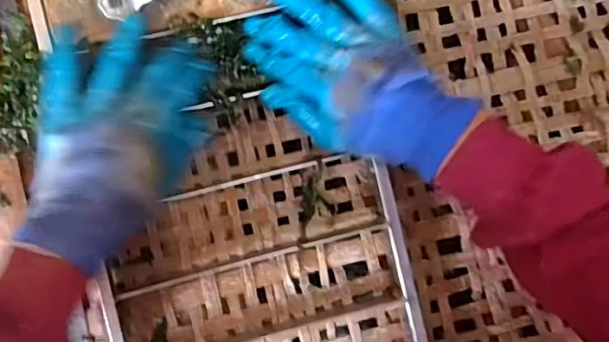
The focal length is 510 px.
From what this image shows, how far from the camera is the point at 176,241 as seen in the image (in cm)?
41.9

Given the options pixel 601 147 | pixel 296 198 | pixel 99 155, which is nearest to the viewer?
pixel 99 155

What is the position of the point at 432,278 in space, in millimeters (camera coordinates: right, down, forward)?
(103, 90, 485)

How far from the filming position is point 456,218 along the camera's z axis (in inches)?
18.96

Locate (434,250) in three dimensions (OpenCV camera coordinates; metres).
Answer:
(0.105, 0.065, 0.481)

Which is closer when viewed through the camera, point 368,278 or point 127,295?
point 127,295

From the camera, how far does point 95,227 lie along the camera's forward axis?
0.319 meters

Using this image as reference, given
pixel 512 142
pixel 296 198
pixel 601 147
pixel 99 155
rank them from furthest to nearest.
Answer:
pixel 601 147
pixel 296 198
pixel 512 142
pixel 99 155

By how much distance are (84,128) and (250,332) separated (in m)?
0.222

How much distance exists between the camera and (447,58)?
465 mm

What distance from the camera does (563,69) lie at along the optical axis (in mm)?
491

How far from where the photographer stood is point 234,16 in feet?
1.284

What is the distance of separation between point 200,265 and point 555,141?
32.3 centimetres

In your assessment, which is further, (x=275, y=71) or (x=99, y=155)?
(x=275, y=71)

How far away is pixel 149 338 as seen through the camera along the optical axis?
0.417 meters

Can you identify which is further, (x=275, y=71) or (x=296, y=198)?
(x=296, y=198)

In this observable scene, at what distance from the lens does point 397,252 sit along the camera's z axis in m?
0.449

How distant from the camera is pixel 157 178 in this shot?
1.165ft

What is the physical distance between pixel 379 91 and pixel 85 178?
0.211 m

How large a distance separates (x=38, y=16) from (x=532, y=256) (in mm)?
373

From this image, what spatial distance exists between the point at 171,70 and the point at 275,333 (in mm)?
236

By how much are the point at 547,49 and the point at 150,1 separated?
34.5 centimetres

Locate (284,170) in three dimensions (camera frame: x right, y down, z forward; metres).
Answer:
(-0.020, -0.001, 0.442)
